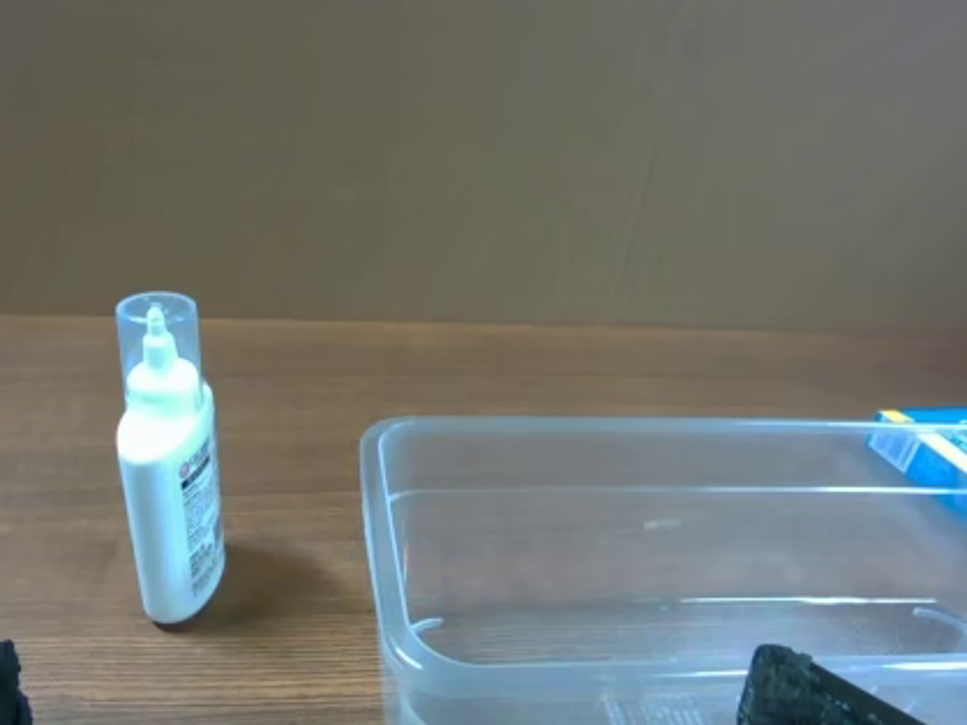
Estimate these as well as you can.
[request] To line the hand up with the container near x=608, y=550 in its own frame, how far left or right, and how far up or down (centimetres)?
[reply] right by 9.9cm, down by 13.0cm
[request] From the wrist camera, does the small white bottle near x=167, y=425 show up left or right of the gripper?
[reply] left
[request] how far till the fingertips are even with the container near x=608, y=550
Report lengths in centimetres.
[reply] 20.6cm
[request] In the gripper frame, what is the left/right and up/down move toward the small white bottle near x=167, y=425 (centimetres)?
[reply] left by 8.4cm, down by 5.7cm
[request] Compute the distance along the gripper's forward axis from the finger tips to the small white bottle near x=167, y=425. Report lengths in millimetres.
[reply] 184mm
